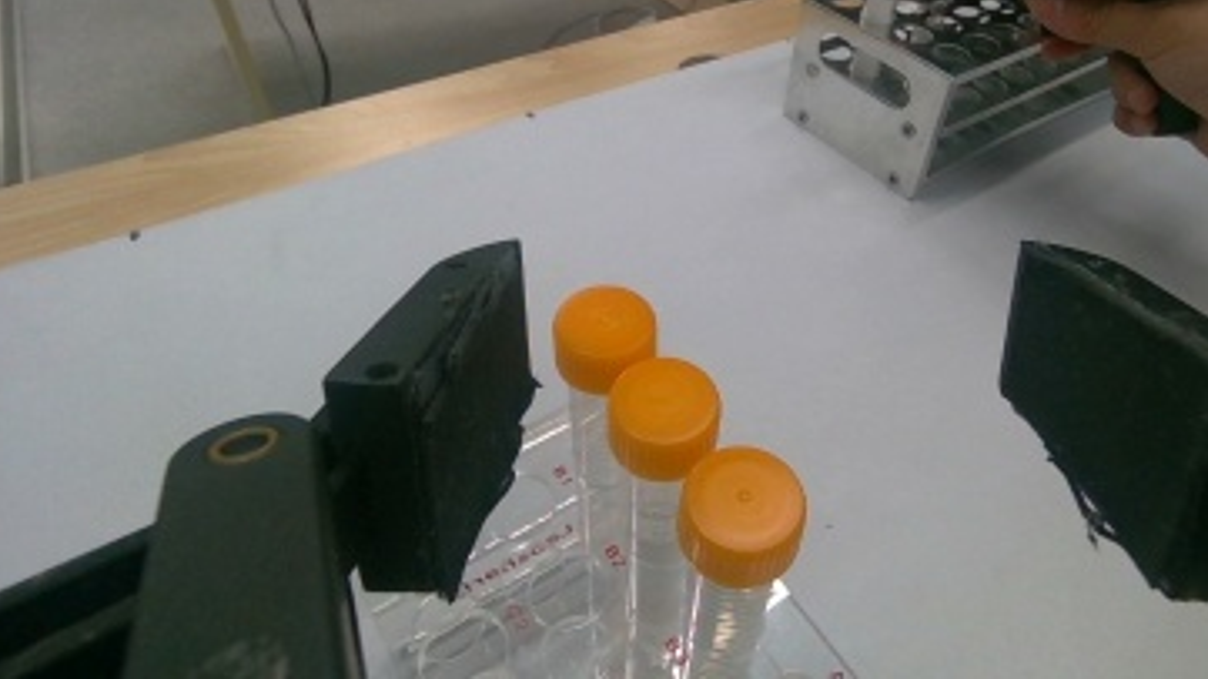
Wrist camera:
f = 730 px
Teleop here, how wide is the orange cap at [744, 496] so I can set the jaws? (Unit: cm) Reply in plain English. About 2.0 centimetres across.
